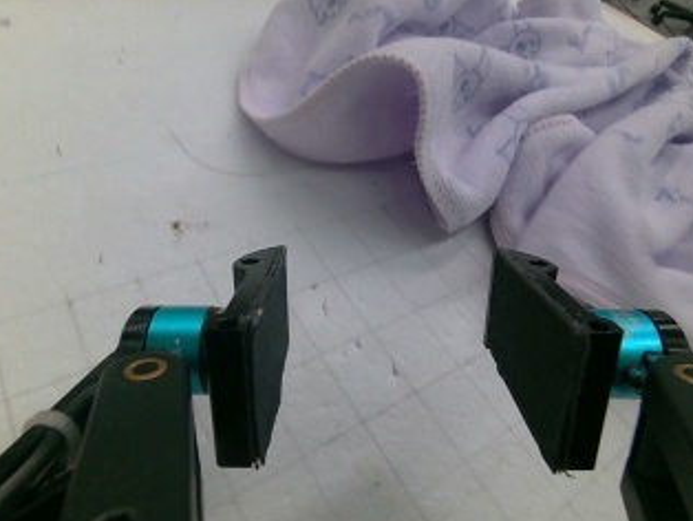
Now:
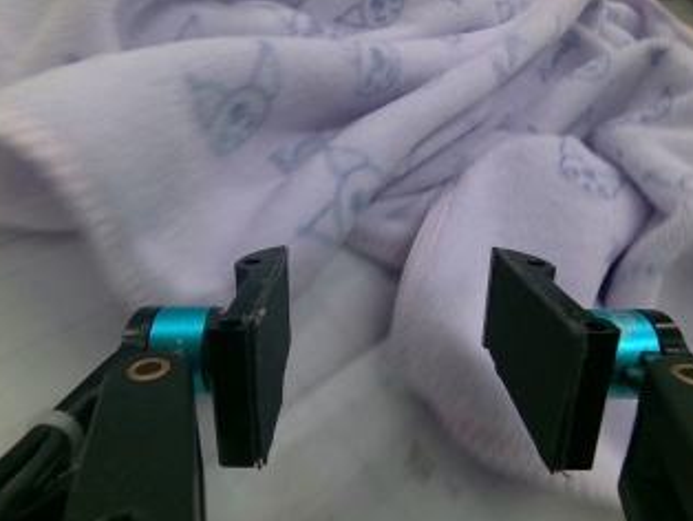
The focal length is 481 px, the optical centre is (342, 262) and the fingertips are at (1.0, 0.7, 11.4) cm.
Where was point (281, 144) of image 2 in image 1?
[473, 121]
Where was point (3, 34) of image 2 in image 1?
[288, 46]
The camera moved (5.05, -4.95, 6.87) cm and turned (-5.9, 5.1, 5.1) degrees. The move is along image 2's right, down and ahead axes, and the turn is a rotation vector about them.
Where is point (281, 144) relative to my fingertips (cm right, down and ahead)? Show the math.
Same point in image 1: (473, 121)
Lens distortion: small
Without the rotation = (473, 121) rotated by (5.9, -5.1, -5.1) degrees = (417, 59)
Parallax in x = 417 - 281 = 136 px
Pixels from centre = 417 - 342 = 75 px
Depth = (focal length * move right - pixels from centre * move ahead) / parallax = (481 * 5.05 - 75 * 6.87) / 136 = (2429.05 - 515.25) / 136 = 1913.8 / 136 = 14.1 cm
Right of the camera = (x - centre x) * depth / focal length = (281 - 342) * 14.1 / 481 = -1.8 cm
Down from the camera = (y - centre y) * depth / focal length = (144 - 262) * 14.1 / 481 = -3.5 cm
Offset = (right, down, depth) - fingertips = (-1.8, -3.5, 14.1) - (1.0, 0.7, 11.4) = (-2.8, -4.2, 2.7) cm
Between the fingers? no
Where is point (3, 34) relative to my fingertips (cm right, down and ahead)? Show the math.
Same point in image 1: (288, 46)
Lens distortion: small
Without the rotation = (288, 46) rotated by (5.9, -5.1, -5.1) degrees = (217, -13)
Parallax in x = 217 - 3 = 214 px
Pixels from centre = 217 - 342 = -125 px
Depth = (focal length * move right - pixels from centre * move ahead) / parallax = (481 * 5.05 - (-125) * 6.87) / 214 = (2429.05 - (-858.75)) / 214 = 3287.8 / 214 = 15.4 cm
Right of the camera: about -11.0 cm
Down from the camera: about -7.4 cm
Offset = (right, down, depth) - fingertips = (-11.0, -7.4, 15.4) - (1.0, 0.7, 11.4) = (-12.0, -8.1, 4.0) cm
Between the fingers? no
